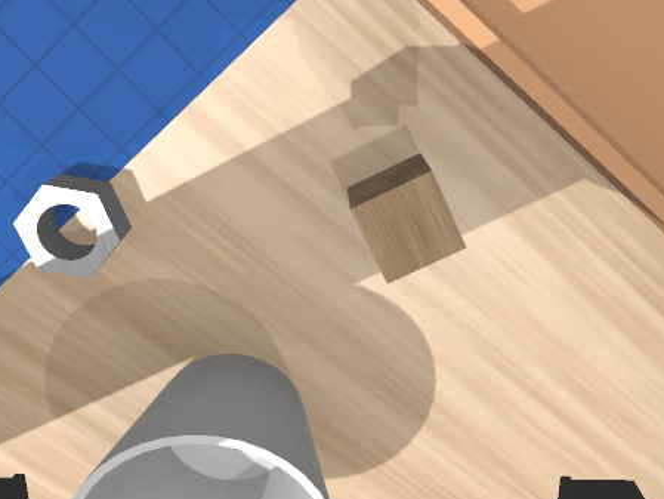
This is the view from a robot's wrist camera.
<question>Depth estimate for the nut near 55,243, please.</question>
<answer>25.9 cm or so.</answer>
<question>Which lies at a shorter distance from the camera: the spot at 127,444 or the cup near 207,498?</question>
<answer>It's the spot at 127,444.</answer>
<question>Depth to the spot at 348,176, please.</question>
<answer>Roughly 26.1 cm from the viewpoint.</answer>
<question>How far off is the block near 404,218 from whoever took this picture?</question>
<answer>23.5 cm, roughly.</answer>
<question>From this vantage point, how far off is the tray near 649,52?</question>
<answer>It's about 24.4 cm away.</answer>
